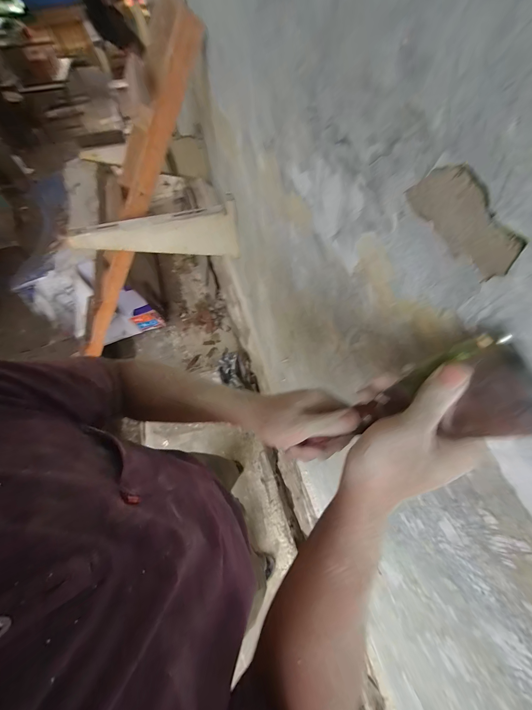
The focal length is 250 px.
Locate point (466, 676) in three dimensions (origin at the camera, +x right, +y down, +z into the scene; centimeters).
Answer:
(23.8, 38.1, 29.9)

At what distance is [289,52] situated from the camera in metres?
0.29

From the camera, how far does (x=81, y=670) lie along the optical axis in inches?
4.78

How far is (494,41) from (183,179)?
5.183 feet

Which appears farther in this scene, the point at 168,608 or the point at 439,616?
the point at 439,616

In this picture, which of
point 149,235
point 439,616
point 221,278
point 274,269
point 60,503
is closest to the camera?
point 60,503

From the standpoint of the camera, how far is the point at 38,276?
1911mm

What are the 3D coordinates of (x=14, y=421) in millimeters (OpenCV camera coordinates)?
(-185, 49, 185)

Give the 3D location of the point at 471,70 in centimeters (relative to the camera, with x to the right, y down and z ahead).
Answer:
(11.0, -15.2, 13.5)

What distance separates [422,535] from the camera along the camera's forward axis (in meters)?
0.30

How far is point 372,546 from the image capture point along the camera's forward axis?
178mm

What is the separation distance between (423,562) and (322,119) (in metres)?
0.53

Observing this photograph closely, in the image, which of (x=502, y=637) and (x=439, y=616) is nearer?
(x=502, y=637)

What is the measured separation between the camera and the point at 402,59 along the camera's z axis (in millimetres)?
168

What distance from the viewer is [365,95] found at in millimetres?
205

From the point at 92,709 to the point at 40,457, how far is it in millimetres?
135

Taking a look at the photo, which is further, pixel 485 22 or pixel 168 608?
pixel 168 608

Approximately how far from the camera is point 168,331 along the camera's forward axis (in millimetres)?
2702

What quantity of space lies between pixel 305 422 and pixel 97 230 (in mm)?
979

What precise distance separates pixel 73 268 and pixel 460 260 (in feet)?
8.04

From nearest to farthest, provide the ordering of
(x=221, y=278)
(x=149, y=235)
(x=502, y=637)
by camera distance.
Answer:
(x=502, y=637)
(x=149, y=235)
(x=221, y=278)

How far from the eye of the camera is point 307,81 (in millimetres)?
269

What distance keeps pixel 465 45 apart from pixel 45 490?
356mm
